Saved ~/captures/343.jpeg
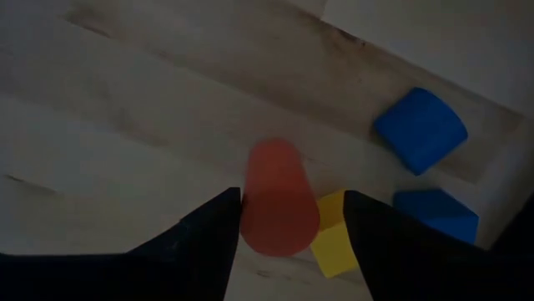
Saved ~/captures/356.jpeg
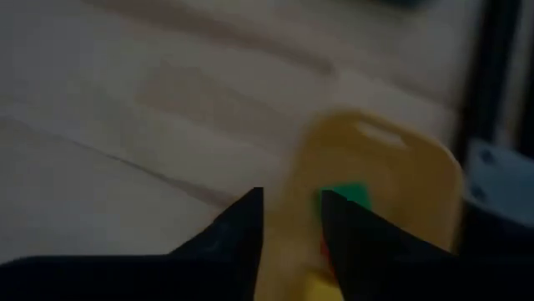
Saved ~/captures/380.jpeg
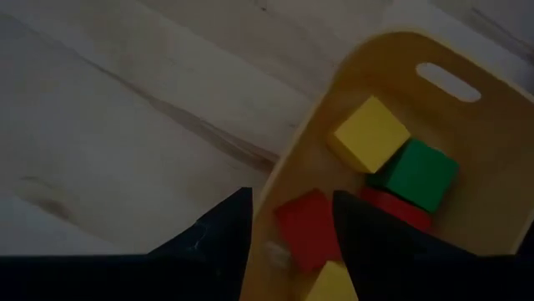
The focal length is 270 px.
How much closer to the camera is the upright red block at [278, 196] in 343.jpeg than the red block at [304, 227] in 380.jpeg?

4.2 cm

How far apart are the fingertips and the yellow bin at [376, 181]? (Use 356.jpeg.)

12.7 cm

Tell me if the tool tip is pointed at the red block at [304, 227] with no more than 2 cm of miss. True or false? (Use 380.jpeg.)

false

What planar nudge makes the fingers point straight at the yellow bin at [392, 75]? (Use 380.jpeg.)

right 5.3 cm, up 4.4 cm

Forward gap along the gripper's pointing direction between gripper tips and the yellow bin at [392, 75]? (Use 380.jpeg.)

5.0 cm

